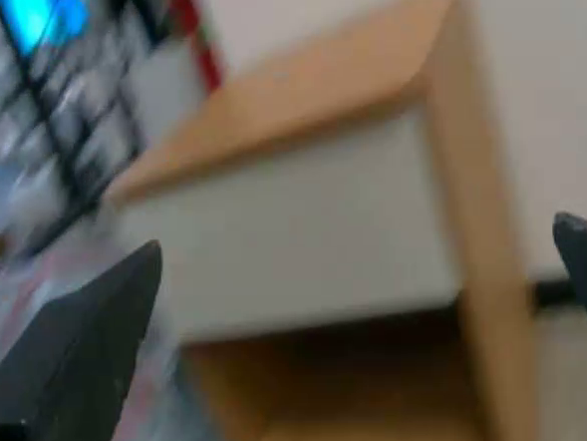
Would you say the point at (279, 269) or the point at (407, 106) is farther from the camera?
Farther: the point at (279, 269)

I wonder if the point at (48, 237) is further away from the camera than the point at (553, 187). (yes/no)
yes

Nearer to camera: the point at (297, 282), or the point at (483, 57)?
Going with the point at (297, 282).

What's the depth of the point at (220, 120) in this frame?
Roughly 0.615 m from the viewpoint.

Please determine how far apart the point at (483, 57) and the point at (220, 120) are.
Approximately 0.386 m.

